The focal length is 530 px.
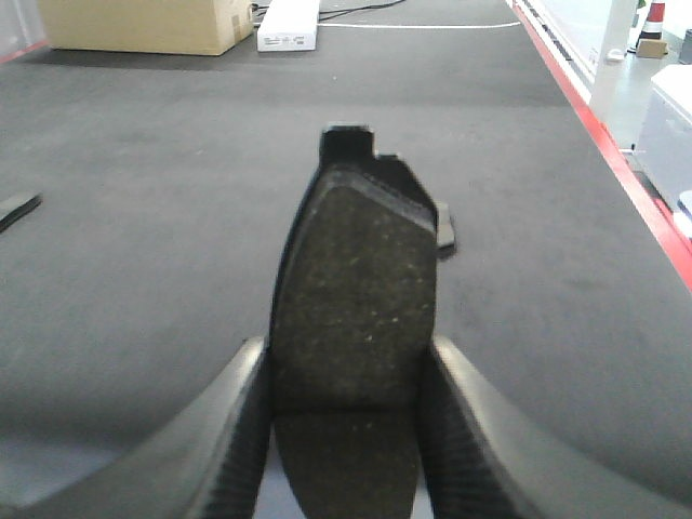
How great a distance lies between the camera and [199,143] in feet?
2.82

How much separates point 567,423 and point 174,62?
3.779ft

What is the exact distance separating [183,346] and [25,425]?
0.442 feet

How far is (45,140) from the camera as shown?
879 millimetres

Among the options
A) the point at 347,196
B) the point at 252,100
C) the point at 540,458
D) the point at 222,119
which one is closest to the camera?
the point at 540,458

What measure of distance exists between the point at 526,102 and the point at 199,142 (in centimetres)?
59.0

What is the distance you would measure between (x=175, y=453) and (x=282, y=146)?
79.0 centimetres

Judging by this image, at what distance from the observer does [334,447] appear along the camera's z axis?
0.13 m

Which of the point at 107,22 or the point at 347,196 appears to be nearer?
the point at 347,196

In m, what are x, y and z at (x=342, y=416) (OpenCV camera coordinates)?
(-0.001, 0.042, 0.128)

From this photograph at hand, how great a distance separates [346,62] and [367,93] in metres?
0.23

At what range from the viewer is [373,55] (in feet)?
4.16

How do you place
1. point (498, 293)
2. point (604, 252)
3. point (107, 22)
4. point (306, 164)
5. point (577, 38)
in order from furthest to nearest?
1. point (107, 22)
2. point (577, 38)
3. point (306, 164)
4. point (604, 252)
5. point (498, 293)

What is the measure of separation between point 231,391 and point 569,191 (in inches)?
26.99

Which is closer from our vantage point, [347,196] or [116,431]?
[347,196]

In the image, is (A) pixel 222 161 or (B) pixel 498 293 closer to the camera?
(B) pixel 498 293

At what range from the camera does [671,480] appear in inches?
15.33

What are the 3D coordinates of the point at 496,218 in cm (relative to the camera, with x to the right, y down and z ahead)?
(18.5, -2.9, 65.0)

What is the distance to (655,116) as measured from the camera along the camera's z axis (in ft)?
7.15

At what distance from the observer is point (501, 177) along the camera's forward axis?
2.421 feet

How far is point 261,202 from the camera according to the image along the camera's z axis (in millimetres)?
696

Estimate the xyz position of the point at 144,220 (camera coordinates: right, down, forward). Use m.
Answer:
(-0.250, -0.028, 0.666)

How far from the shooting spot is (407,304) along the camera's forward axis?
12.2cm
